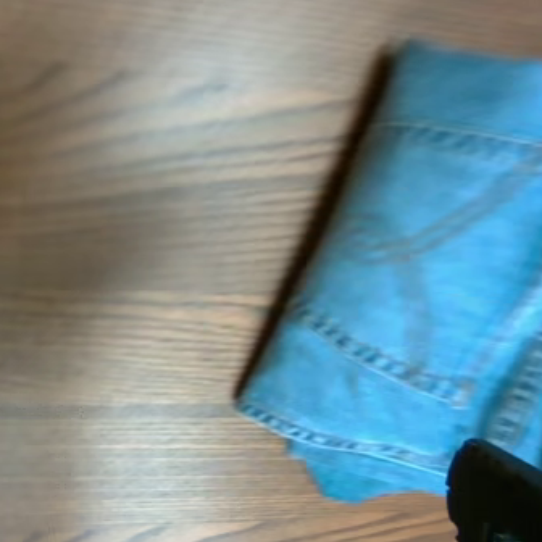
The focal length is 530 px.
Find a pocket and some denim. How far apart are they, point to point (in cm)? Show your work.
Pocket: at (446, 257), depth ≈ 26.4 cm
Denim: at (502, 289), depth ≈ 26.8 cm
Difference across the image ≈ 3.5 cm
Depth difference = 26.8 - 26.4 = 0.4 cm
Distance = √(difference across the image² + depth difference²) = √(3.5² + 0.4²) = 3.5 cm
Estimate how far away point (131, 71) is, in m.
0.270
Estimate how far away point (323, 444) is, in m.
0.305
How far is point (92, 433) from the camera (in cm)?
32.2
